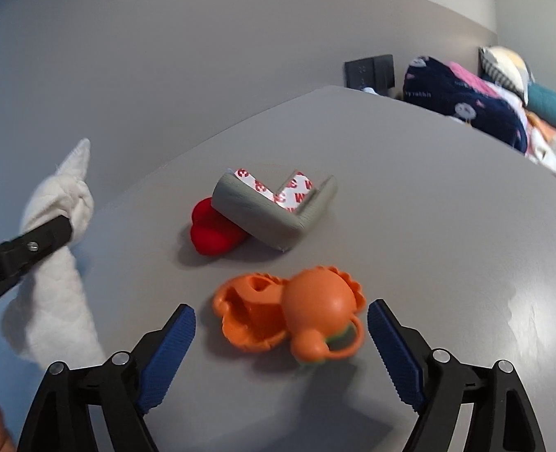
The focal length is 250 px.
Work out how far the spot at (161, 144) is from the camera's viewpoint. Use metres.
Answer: 0.28
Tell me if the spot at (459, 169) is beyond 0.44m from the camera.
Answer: No
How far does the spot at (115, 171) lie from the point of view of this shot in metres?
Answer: 0.26
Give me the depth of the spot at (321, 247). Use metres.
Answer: 0.16
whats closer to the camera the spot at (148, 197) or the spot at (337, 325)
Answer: spot at (337, 325)
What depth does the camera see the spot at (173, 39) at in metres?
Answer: 0.22
